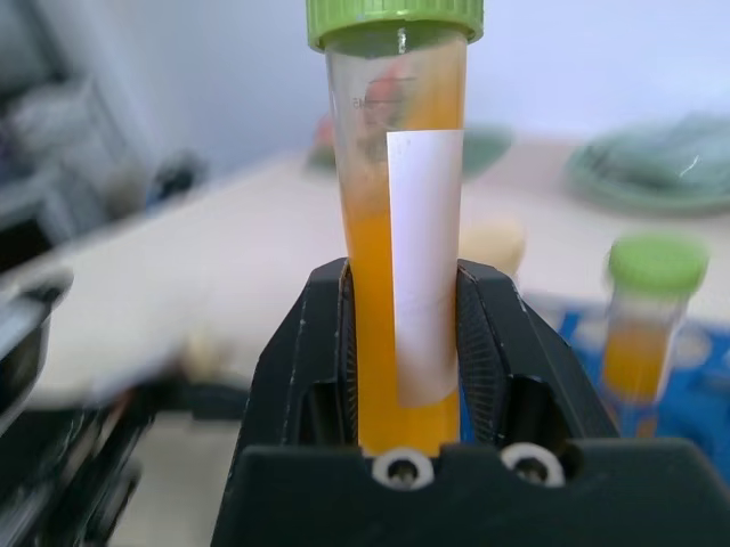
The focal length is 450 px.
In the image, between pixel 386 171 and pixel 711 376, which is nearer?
pixel 386 171

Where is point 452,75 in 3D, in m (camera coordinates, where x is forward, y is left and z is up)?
(0.077, -0.016, 0.034)

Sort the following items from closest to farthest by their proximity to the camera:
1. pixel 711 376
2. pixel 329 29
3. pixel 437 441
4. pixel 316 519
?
pixel 316 519
pixel 329 29
pixel 437 441
pixel 711 376

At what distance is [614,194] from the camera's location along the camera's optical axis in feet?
1.385

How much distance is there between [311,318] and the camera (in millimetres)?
77

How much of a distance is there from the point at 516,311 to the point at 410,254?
0.069 feet

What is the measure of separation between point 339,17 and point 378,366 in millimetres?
65

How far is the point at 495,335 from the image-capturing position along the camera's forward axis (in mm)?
71

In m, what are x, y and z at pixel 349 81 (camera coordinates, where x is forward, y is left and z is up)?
(0.077, 0.002, 0.033)

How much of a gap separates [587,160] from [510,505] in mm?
509

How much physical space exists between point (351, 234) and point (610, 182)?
0.419 meters

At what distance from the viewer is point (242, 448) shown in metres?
0.061

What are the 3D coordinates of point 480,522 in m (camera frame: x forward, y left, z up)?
(0.050, -0.013, -0.028)

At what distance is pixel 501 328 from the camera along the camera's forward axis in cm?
7.2

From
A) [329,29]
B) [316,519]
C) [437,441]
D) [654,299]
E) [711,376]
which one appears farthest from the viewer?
[711,376]

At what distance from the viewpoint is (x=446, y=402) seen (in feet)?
0.335

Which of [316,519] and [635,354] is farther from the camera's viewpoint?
[635,354]

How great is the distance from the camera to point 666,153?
0.424 metres

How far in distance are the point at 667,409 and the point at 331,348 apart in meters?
0.193

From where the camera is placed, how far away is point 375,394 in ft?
0.319

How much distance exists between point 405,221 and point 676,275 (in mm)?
133

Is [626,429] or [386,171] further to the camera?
[626,429]

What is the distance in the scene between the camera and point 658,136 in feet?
1.540
